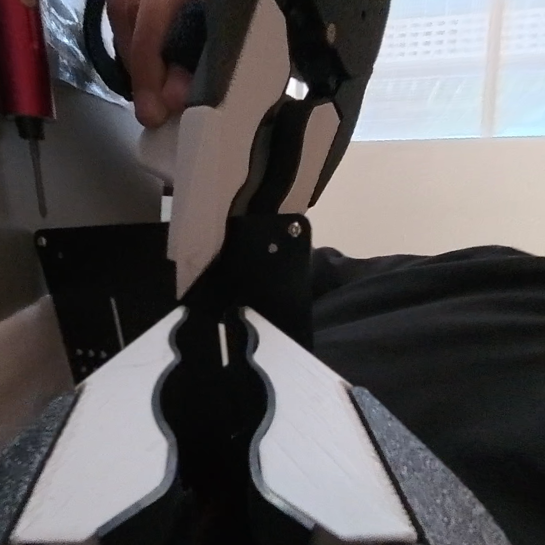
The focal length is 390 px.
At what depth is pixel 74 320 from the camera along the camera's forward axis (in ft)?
0.613

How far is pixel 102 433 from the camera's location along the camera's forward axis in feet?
0.239

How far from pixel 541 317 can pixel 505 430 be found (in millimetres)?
110

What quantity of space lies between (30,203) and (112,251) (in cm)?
4.9

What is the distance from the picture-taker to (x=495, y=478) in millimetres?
220

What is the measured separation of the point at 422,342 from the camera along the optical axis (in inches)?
12.11

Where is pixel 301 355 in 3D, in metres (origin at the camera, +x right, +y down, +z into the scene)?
(0.007, 0.024, 0.106)

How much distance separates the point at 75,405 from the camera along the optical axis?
0.080 metres

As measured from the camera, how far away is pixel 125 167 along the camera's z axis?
0.287 m

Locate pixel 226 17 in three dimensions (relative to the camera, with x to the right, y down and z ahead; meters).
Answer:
(-0.016, -0.075, 0.137)

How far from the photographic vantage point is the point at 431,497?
6.7cm

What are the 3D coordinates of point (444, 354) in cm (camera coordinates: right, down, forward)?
(12.2, 6.3, 29.8)

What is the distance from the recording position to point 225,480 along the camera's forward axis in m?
0.186

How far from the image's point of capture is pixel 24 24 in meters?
0.162
